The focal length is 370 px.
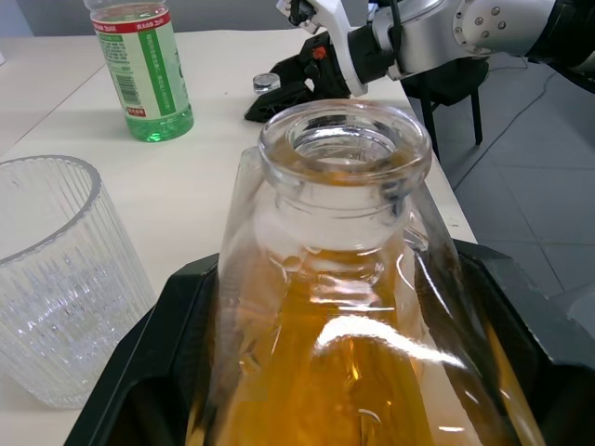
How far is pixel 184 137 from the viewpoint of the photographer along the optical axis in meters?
0.366

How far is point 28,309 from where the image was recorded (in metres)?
0.127

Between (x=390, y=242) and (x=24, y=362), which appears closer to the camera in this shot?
(x=390, y=242)

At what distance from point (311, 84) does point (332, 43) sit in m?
0.046

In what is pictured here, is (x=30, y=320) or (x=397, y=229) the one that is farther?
(x=30, y=320)

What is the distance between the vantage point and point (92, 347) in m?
0.149

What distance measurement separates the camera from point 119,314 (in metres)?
0.154

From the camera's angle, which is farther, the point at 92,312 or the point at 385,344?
the point at 92,312

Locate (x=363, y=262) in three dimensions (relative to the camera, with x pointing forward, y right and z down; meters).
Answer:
(0.076, 0.014, 0.008)

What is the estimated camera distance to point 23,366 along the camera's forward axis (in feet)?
0.481

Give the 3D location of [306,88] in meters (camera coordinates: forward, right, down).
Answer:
(0.354, 0.010, -0.127)

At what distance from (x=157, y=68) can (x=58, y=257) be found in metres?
0.242

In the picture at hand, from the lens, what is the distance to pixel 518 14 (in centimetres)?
27.3

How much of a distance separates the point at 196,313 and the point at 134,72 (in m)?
0.308

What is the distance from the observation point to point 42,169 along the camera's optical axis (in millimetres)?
154

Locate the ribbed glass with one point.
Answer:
(56, 279)

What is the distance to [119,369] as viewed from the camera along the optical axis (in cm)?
6.2
